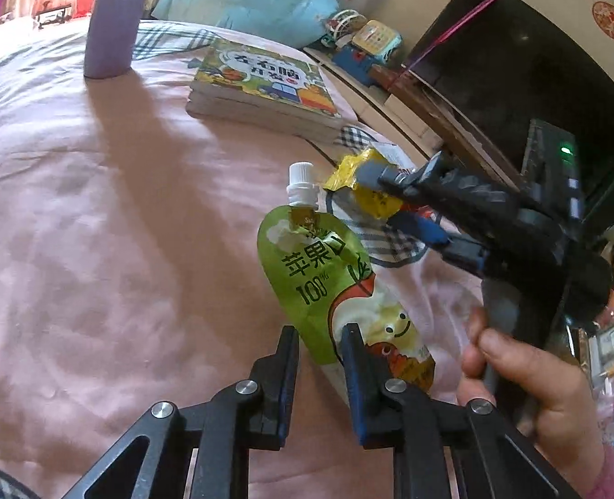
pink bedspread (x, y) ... <110, 222>
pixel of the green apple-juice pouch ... <339, 287>
